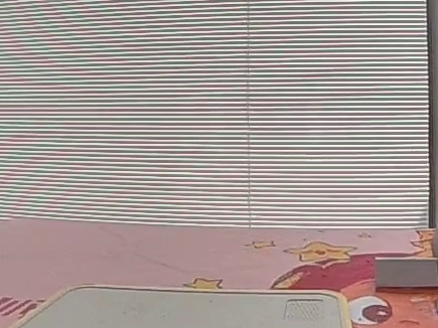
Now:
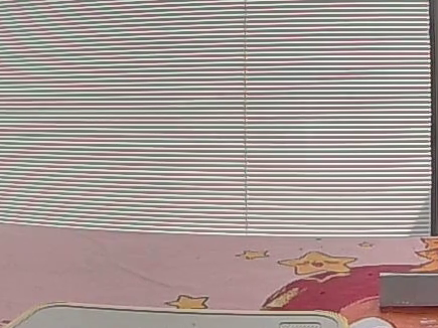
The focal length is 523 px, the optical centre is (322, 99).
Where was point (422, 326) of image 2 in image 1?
[412, 303]
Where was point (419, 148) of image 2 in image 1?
[417, 145]
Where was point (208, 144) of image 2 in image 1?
[216, 140]
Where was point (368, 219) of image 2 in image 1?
[367, 211]
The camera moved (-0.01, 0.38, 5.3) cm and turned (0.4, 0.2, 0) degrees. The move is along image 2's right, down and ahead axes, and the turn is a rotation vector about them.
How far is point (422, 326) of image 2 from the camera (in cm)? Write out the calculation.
Same point in image 1: (412, 303)
Lens distortion: too large to triangulate
Depth ≈ 38.6 cm
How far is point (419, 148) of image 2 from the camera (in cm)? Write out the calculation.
Same point in image 1: (417, 145)
Lens distortion: small
Corrected for the turn = (417, 145) rotated by (-0.4, -0.2, 0) degrees = (415, 149)
Shift in x = 415 − 419 = -4 px, too small to triangulate
Depth ≈ 103.6 cm
